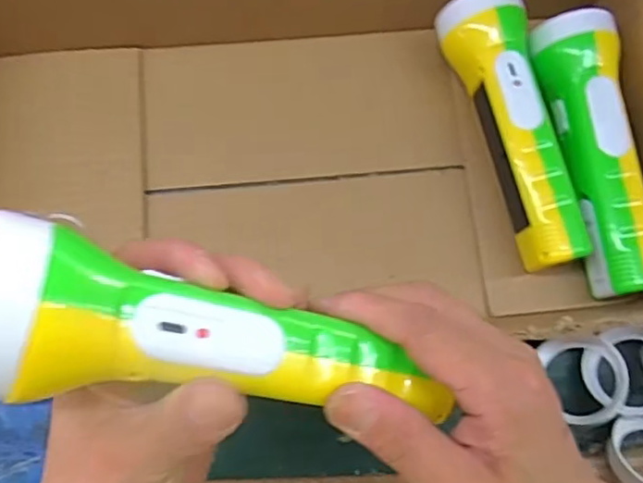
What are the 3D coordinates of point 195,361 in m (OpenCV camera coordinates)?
(-0.038, 0.037, 0.189)

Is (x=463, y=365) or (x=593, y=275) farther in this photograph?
(x=593, y=275)

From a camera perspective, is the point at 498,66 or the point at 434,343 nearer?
the point at 434,343

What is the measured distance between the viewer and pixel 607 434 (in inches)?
14.18

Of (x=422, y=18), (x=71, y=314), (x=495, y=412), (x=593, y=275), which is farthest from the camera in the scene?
(x=422, y=18)

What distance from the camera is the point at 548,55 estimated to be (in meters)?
0.387

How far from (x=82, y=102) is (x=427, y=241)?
9.48 inches

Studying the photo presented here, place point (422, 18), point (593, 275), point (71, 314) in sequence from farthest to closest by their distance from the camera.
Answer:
point (422, 18) > point (593, 275) > point (71, 314)

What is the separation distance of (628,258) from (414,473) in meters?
0.211

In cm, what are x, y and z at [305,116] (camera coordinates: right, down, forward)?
(-1.0, -8.4, 42.0)

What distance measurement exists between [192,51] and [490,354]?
31.0 cm

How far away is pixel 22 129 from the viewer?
15.78 inches

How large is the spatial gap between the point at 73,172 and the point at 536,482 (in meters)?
0.325

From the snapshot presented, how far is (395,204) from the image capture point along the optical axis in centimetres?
40.5

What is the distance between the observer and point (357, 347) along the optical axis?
0.223 meters

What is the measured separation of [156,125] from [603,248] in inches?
11.39

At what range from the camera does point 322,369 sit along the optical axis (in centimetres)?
21.1

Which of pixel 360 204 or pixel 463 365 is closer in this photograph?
pixel 463 365

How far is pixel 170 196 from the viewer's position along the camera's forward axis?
403 millimetres

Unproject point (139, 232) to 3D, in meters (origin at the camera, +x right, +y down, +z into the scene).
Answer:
(-0.113, -0.005, 0.391)

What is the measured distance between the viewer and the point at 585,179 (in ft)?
1.210

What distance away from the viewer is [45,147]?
40.0 centimetres

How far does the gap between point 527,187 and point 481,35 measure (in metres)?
0.097
